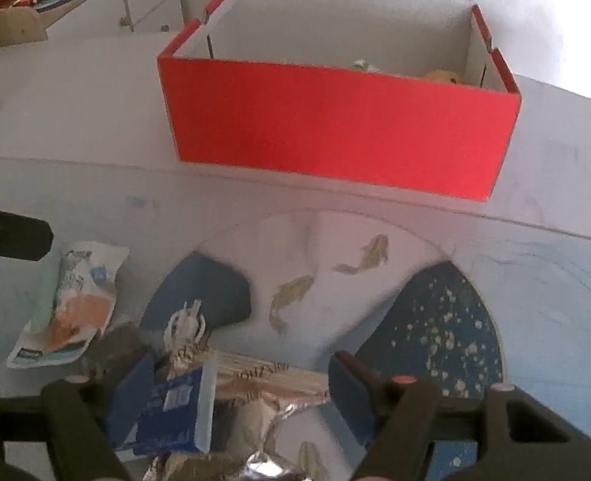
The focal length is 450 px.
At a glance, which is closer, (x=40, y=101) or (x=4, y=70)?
(x=40, y=101)

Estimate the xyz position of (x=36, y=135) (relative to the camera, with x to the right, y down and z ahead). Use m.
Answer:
(-0.293, -0.123, 0.447)

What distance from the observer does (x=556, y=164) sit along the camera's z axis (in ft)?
1.35

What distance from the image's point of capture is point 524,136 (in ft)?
1.44

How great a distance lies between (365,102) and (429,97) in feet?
0.16

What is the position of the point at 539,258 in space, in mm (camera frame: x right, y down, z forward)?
(199, 13, 331)

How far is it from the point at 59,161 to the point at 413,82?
34.5 centimetres

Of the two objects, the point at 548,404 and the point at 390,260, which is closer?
the point at 548,404

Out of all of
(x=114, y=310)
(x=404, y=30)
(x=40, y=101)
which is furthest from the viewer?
(x=40, y=101)

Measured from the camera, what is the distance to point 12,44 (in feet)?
2.16

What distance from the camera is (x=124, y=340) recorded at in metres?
0.26

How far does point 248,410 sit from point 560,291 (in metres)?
0.26

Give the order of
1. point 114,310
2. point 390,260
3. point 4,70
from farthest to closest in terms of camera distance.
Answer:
point 4,70 → point 390,260 → point 114,310

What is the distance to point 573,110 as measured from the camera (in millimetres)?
485

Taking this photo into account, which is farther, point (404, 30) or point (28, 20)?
point (28, 20)

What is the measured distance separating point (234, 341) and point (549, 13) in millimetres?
1218

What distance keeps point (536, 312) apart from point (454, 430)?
0.846 ft

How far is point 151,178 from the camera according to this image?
0.39 meters

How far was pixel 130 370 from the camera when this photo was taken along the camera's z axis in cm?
10.4

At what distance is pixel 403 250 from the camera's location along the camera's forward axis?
0.34 metres

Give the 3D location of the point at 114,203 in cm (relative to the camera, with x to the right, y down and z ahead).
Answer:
(-15.6, -3.3, 36.9)

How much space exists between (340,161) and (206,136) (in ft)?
0.38

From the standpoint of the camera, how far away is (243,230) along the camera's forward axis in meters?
0.35
